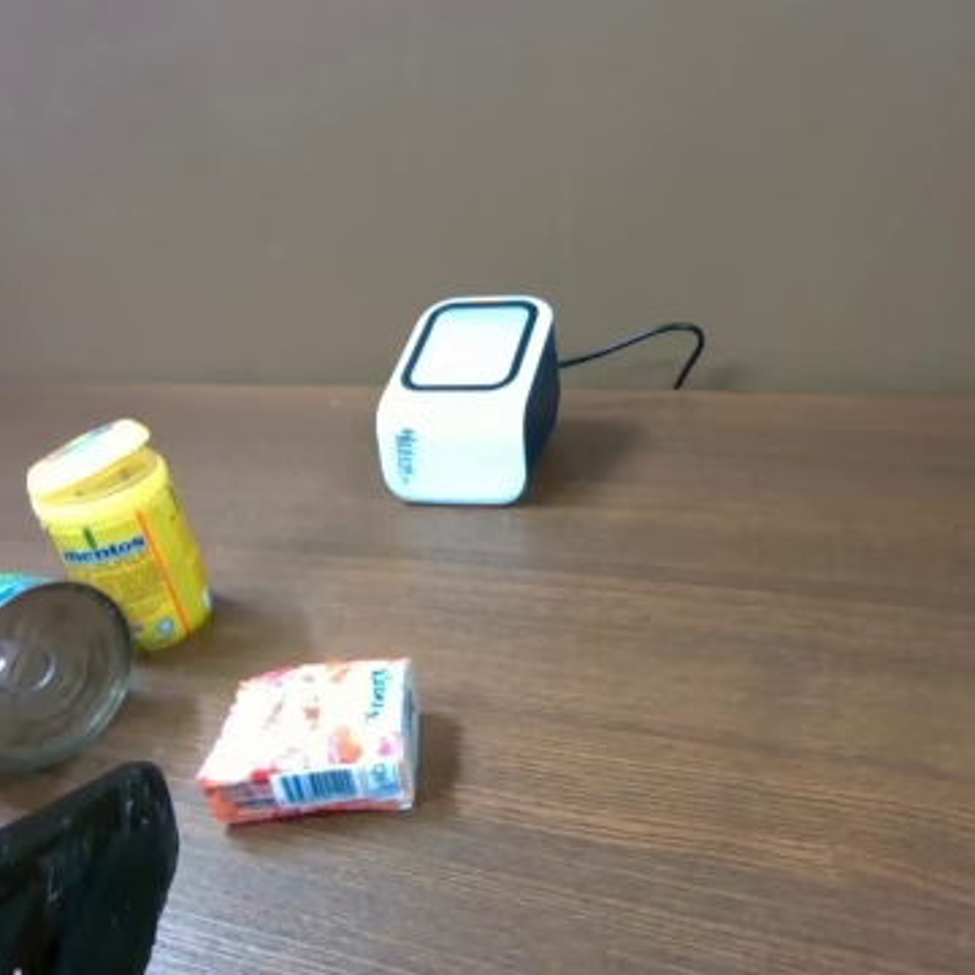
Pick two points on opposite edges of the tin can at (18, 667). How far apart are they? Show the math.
Actual size ≈ 7.5 cm
Opposite edges: (18, 575), (18, 767)
Size in pixels = 767 − 575 = 192 px
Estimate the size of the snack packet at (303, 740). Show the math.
Actual size ≈ 7.1 cm
Opposite edges: (214, 749), (414, 731)
Size in pixels = √((414 − 214)² + (749 − 731)²) = 201 px
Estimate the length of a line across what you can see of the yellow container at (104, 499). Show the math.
Actual size ≈ 10.3 cm
Opposite edges: (75, 439), (179, 638)
Size in pixels = √((179 − 75)² + (638 − 439)²) = 225 px
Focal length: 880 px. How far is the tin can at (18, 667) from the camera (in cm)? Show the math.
Depth = focal length × actual size / size in pixels = 880 × 7.5 / 192 = 34.4 cm
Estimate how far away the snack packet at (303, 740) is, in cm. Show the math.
Depth = focal length × actual size / size in pixels = 880 × 7.1 / 201 = 31.1 cm
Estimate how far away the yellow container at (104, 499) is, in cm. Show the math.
Depth = focal length × actual size / size in pixels = 880 × 10.3 / 225 = 40.3 cm
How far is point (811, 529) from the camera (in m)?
0.460
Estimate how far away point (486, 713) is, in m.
0.362
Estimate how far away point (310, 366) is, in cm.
72.9
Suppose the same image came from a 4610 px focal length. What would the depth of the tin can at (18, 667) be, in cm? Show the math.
Depth = focal length × actual size / size in pixels = 4610 × 7.5 / 192 = 180.1 cm
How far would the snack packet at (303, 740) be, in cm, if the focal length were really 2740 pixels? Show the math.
Depth = focal length × actual size / size in pixels = 2740 × 7.1 / 201 = 96.8 cm
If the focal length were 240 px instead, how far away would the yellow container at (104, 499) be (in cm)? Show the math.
Depth = focal length × actual size / size in pixels = 240 × 10.3 / 225 = 11.0 cm
